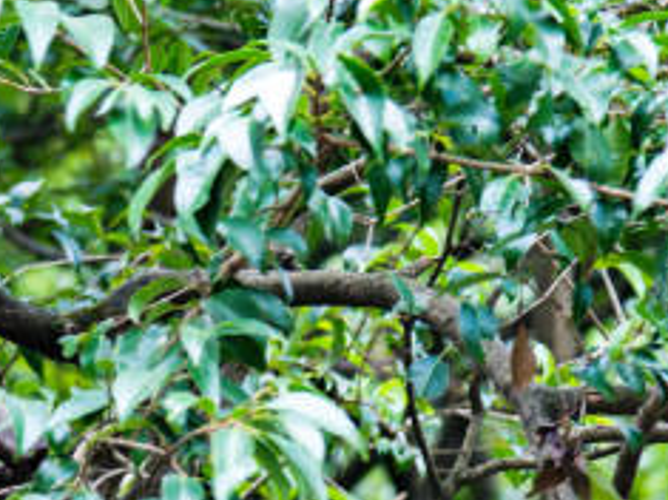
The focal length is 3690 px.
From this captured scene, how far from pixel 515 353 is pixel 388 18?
1.46 meters

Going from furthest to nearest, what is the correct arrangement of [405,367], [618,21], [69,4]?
[69,4]
[405,367]
[618,21]

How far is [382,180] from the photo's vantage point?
6.73 metres

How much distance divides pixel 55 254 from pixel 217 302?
34.7 feet

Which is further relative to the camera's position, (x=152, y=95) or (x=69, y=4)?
(x=69, y=4)

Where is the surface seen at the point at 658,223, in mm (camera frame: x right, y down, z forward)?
(638, -53, 7306)

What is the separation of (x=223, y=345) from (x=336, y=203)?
0.37 m

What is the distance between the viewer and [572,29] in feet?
21.7

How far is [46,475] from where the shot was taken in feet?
22.2

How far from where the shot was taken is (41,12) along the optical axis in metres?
6.89

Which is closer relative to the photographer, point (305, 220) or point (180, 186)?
point (180, 186)

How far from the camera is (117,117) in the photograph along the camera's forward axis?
6.60 m

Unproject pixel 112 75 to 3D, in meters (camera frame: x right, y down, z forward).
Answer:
(-0.47, -0.37, 7.86)

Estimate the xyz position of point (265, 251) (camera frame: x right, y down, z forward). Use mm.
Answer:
(-122, 3, 6583)

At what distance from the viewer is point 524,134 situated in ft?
26.3

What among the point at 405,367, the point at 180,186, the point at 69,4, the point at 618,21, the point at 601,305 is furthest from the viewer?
the point at 601,305

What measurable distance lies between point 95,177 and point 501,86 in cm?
1563

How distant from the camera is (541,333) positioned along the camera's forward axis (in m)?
18.1

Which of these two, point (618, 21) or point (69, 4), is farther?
point (69, 4)

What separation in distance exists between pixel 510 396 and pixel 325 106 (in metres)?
0.85

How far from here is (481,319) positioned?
748 centimetres

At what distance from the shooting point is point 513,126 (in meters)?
7.91

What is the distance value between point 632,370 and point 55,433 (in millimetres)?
1720
